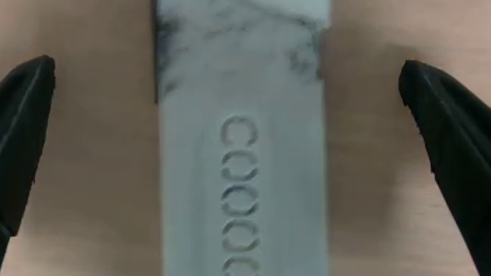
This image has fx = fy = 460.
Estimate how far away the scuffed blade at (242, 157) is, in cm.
12.1
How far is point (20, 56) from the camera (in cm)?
13.2
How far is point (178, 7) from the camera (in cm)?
12.4
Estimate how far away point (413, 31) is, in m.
0.14
